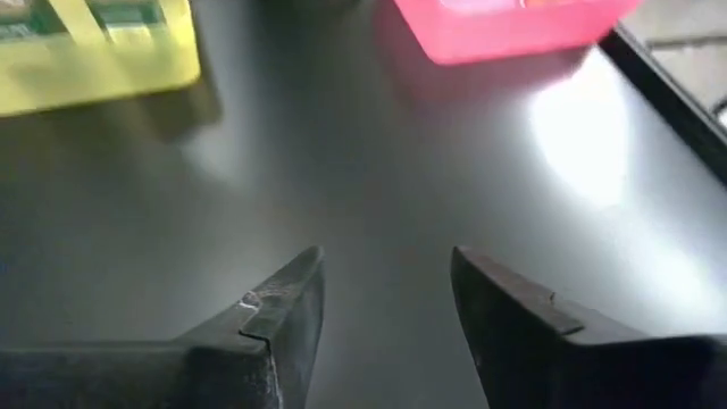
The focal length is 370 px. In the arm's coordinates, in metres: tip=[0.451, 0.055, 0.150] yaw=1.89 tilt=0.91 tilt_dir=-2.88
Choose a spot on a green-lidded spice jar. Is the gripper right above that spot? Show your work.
Green-lidded spice jar: at (24, 26)
Going straight down, the gripper lands at: (360, 356)
Error right in the picture ~ -0.248 m
Error up in the picture ~ 0.203 m
Picture right, in the arm's axes = (cos(yaw), sin(yaw)) = (cos(1.89), sin(1.89)) = (-0.314, 0.949)
Picture up, in the arm's axes = (-sin(yaw), cos(yaw)) = (-0.949, -0.314)
Move = error right * picture right + error up * picture up = -0.248 * (-0.314, 0.949) + 0.203 * (-0.949, -0.314) = (-0.115, -0.299) m
Target = tip + move = (0.451, 0.055) + (-0.115, -0.299) = (0.336, -0.244) m
Distance to move = sqrt((-0.115)**2 + (-0.299)**2) = 0.320 m
Lined up (within 0.02 m)? 0.320 >= 0.02, so no
